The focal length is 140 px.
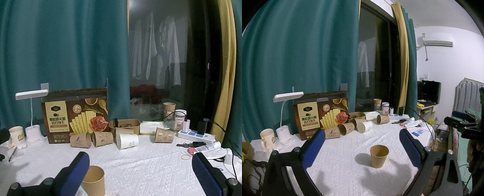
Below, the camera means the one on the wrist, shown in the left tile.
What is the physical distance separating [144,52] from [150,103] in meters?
0.46

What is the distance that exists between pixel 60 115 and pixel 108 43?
42.3 centimetres

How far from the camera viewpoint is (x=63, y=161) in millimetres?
471

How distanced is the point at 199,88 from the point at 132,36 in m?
0.75

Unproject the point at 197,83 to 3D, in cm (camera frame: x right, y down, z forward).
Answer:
(70.2, -15.7, 111.6)

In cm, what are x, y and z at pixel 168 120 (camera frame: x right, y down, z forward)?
(27.5, 12.8, 74.8)

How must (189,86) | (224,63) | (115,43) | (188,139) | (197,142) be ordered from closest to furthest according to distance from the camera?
(197,142) < (188,139) < (115,43) < (224,63) < (189,86)

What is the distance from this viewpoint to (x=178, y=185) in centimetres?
31.7

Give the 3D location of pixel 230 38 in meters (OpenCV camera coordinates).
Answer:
(0.776, -0.487, 0.694)

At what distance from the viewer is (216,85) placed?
0.93m

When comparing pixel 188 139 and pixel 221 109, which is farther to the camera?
pixel 221 109

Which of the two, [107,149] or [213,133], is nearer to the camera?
[107,149]

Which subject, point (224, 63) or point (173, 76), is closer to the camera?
point (224, 63)

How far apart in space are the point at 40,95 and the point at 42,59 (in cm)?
23.8

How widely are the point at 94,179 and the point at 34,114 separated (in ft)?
1.89

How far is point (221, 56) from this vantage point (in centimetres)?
85.4

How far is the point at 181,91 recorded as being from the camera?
1344 millimetres

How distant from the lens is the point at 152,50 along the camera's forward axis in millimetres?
1119

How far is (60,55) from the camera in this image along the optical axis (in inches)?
25.71

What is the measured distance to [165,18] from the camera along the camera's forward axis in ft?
3.60

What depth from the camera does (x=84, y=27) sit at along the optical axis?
0.66m

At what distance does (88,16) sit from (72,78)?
1.192 ft

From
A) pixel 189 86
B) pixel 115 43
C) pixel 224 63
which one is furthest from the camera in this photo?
pixel 189 86
